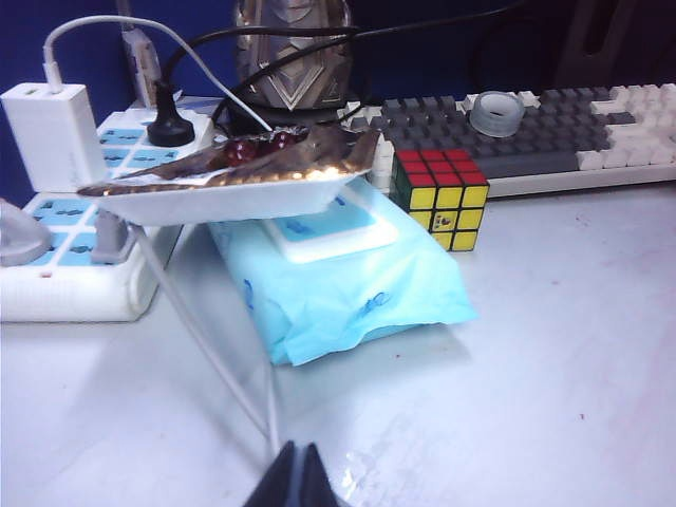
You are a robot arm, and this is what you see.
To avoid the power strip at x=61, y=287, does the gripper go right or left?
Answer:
Right
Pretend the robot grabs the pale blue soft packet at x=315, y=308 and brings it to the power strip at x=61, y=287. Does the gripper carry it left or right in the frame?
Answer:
Left
